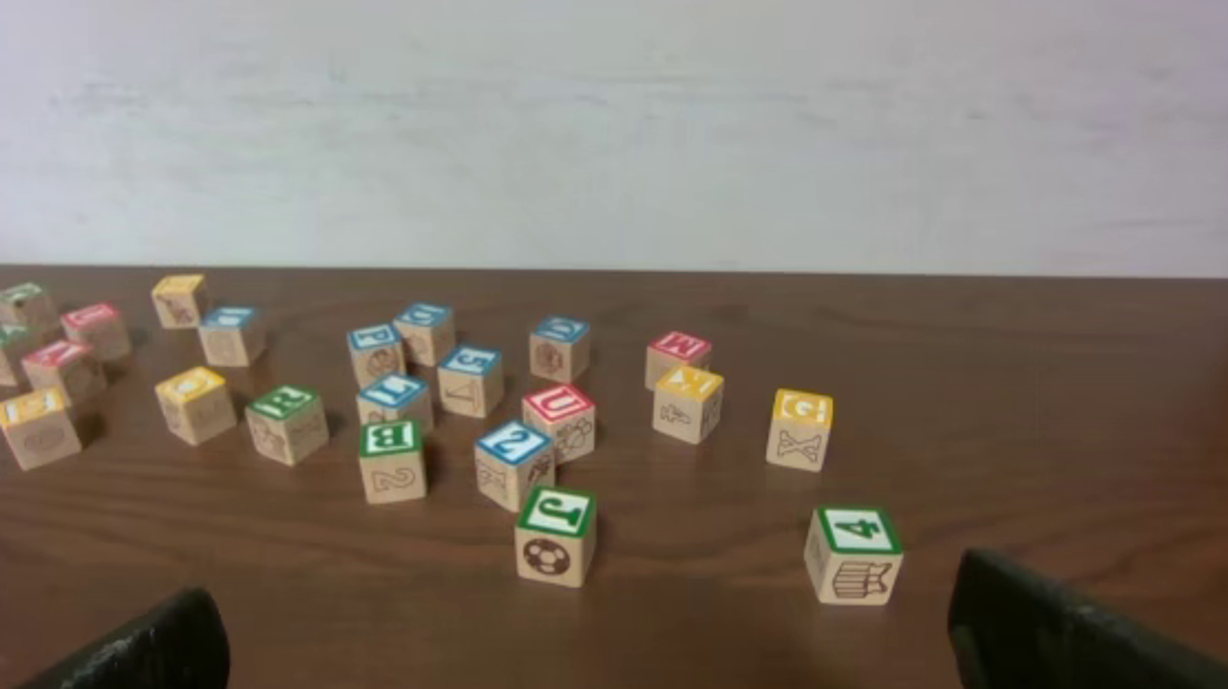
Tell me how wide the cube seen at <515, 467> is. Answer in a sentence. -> I'd put it at 3.9 centimeters.
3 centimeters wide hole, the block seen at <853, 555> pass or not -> no
